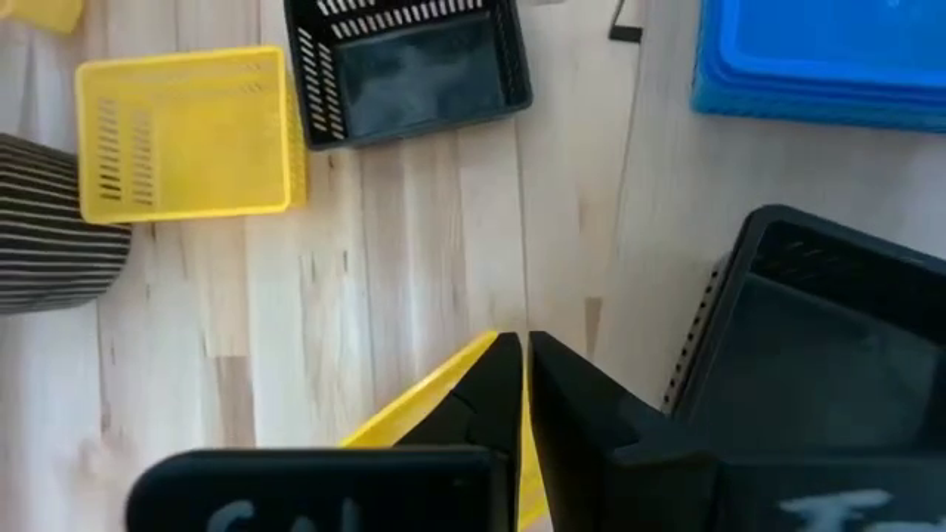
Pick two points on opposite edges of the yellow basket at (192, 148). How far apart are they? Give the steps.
Actual size ≈ 12.2 cm
Edges: (184, 53), (195, 216)
Size in the image = √((195 − 184)² + (216 − 53)²) = 163 px
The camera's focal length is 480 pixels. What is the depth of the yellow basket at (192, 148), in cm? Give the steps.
Depth = focal length × actual size ÷ size in the image = 480 × 12.2 ÷ 163 = 35.9 cm
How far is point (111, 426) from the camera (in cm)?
38.9
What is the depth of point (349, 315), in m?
0.374
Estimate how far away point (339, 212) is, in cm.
37.5
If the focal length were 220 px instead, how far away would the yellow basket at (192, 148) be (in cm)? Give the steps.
Depth = focal length × actual size ÷ size in the image = 220 × 12.2 ÷ 163 = 16.5 cm
